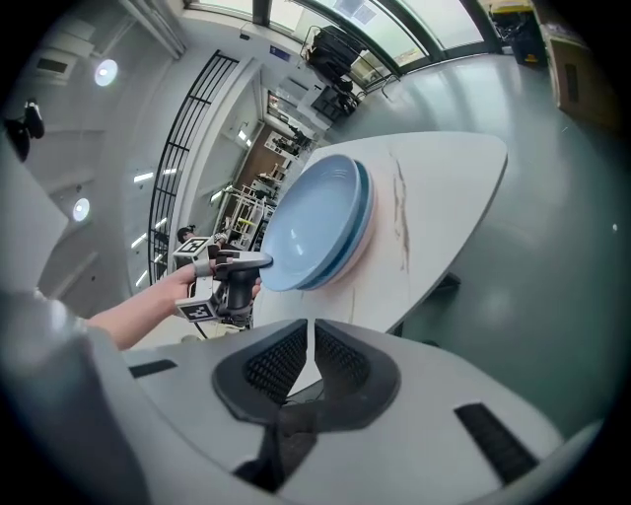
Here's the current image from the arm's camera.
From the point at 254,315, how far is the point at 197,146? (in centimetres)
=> Straight line: 418.6 cm.
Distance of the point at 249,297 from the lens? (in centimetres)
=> It's roughly 26.2 cm from the lens.
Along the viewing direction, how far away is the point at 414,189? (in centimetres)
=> It's roughly 16.6 cm from the lens.
